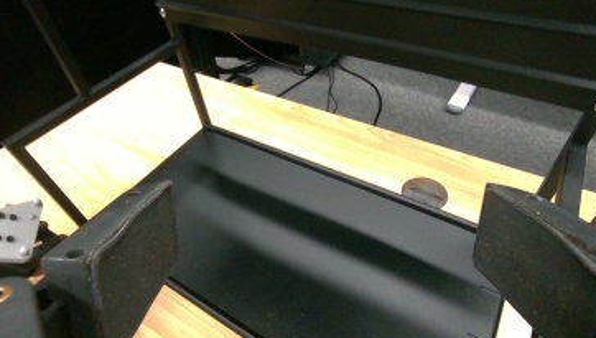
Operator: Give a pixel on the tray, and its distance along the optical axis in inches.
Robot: column 341, row 254, 12 in
